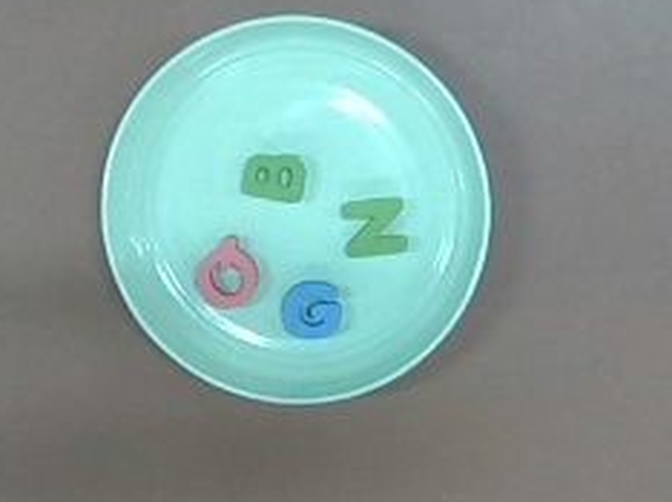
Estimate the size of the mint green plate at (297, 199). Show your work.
Physical size ≈ 19.8 cm
Edges: (297, 18), (297, 403)
Apparent size = 403 − 18 = 385 px
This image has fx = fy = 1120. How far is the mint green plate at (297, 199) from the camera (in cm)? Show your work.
Depth = focal length × physical size / apparent size = 1120 × 19.8 / 385 = 57.6 cm
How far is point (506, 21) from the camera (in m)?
0.572
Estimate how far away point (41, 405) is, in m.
0.612
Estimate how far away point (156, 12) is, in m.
0.576
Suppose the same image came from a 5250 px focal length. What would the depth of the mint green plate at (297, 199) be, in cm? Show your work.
Depth = focal length × physical size / apparent size = 5250 × 19.8 / 385 = 270.0 cm
